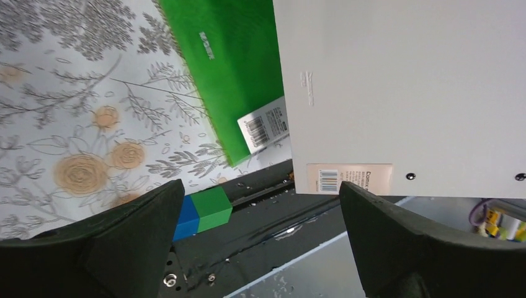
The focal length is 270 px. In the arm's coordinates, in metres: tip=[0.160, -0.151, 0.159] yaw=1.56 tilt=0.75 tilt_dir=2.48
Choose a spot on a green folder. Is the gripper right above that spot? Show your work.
Green folder: pixel (223, 29)
Spot straight below the gripper: (190, 132)
Error right in the picture ~ 0.039 m
Error up in the picture ~ 0.098 m
Picture right, in the arm's axes = (cos(yaw), sin(yaw)) = (cos(1.56), sin(1.56)) = (0.011, 1.000)
Picture up, in the arm's axes = (-sin(yaw), cos(yaw)) = (-1.000, 0.011)
Move = error right * picture right + error up * picture up = 0.039 * (0.011, 1.000) + 0.098 * (-1.000, 0.011) = (-0.098, 0.040) m
Goal = tip + move = (0.160, -0.151) + (-0.098, 0.040) = (0.062, -0.111) m
Distance to move = sqrt((-0.098)**2 + 0.040**2) = 0.106 m
Lined up (within 0.02 m)? 0.106 >= 0.02, so no
